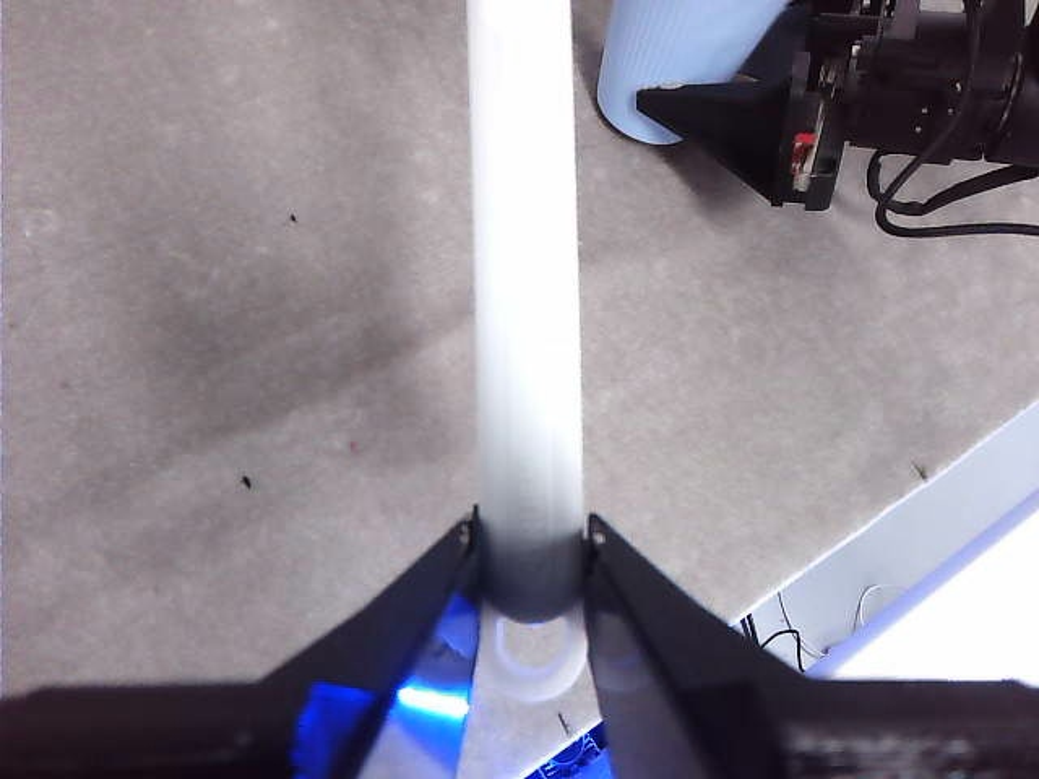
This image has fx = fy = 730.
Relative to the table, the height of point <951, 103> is 12cm.
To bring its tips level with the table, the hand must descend 18cm.
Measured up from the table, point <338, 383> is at 0cm.
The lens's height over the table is 31cm.
